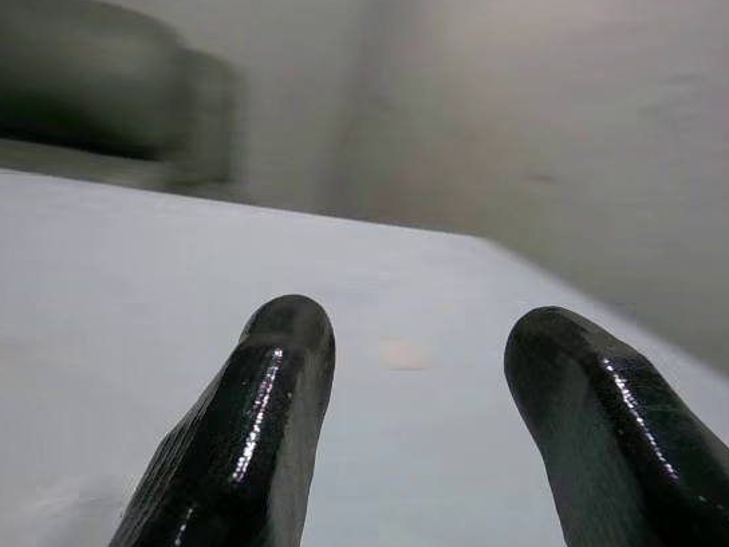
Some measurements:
> Of the two, the surface at <684, 71> and the surface at <323, 377>, which is closest to the camera?
In the comparison between the surface at <684, 71> and the surface at <323, 377>, the closer to the camera is the surface at <323, 377>.
> The surface at <610, 382> and the surface at <26, 535>: which is further from the camera?
Between the surface at <610, 382> and the surface at <26, 535>, the object deeper in the scene is the surface at <26, 535>.
> What is the distance between the camera and the surface at <86, 192>?
Seen from the camera, the surface at <86, 192> lies at a depth of 84.3 centimeters.
